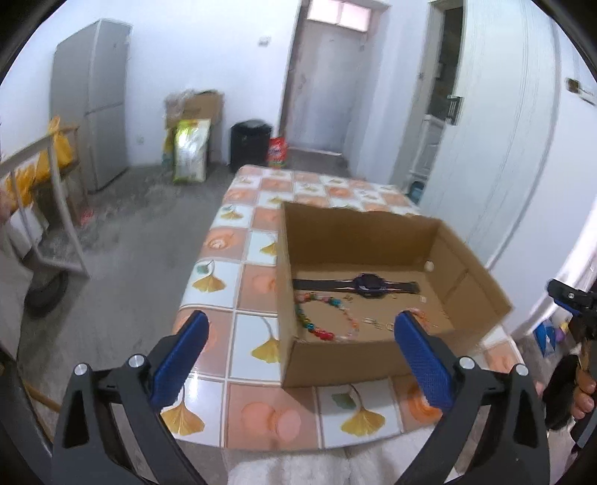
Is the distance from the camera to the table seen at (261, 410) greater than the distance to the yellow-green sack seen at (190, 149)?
no
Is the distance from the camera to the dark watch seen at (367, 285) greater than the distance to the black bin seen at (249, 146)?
no
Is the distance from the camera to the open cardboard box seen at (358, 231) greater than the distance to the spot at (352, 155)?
no
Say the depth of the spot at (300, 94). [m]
The spot at (300, 94) sits about 2.490m away.
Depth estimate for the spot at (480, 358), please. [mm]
276mm, roughly.
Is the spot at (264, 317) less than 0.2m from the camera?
no
